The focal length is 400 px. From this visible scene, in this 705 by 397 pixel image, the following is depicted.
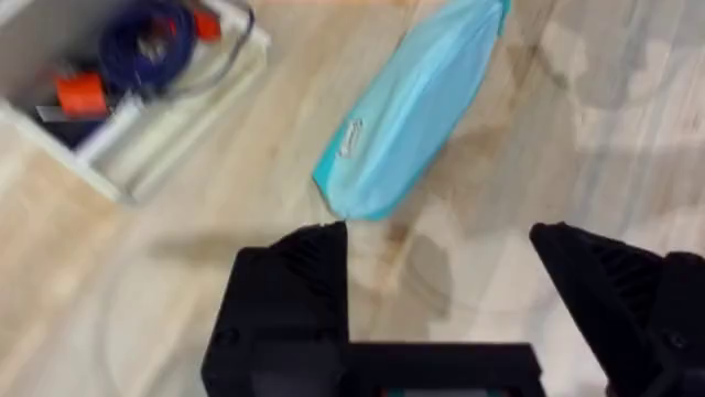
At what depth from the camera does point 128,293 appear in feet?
1.064

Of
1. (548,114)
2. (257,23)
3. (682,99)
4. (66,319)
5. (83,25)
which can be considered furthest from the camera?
(682,99)

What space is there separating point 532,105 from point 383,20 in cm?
17.7

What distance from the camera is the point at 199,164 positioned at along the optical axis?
1.156 ft

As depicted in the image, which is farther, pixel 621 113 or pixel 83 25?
pixel 621 113

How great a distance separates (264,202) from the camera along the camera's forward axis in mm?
355

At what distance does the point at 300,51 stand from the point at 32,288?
0.302 m

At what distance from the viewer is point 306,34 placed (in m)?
0.393

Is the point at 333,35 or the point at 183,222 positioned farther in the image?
the point at 333,35

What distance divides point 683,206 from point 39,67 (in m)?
0.602

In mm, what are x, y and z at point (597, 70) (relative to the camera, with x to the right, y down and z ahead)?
(272, -145, 439)

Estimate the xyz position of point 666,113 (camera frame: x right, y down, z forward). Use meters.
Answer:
(0.352, -0.099, 0.444)

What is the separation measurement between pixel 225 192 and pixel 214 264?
0.204 feet

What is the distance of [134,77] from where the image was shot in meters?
0.310

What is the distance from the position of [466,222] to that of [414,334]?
11.5 centimetres

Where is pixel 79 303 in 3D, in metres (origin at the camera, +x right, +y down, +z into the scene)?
(-0.213, 0.080, 0.317)

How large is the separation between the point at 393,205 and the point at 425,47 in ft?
0.437

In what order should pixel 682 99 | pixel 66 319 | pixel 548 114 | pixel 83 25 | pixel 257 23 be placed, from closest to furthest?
1. pixel 83 25
2. pixel 66 319
3. pixel 257 23
4. pixel 548 114
5. pixel 682 99

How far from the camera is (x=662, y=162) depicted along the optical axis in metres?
0.431

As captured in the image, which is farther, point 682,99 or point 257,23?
point 682,99

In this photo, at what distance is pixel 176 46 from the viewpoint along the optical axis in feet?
1.013

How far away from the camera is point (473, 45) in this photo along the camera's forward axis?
33.0 cm

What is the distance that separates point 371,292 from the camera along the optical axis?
357mm
